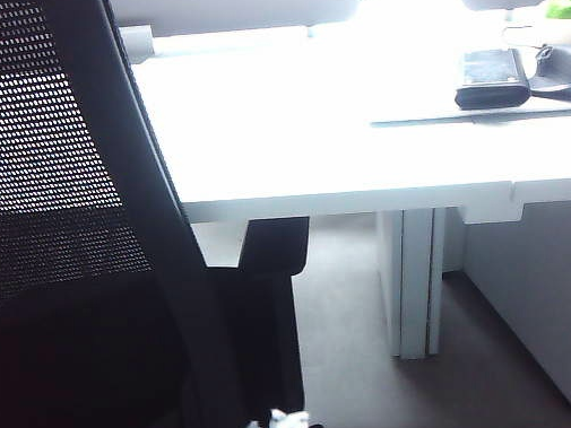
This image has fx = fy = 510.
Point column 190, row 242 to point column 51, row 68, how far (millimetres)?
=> 168 mm.
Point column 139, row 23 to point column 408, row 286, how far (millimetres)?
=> 830 mm.
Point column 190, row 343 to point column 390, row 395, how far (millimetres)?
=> 856 mm.
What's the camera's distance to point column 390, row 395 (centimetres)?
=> 121.7 cm.
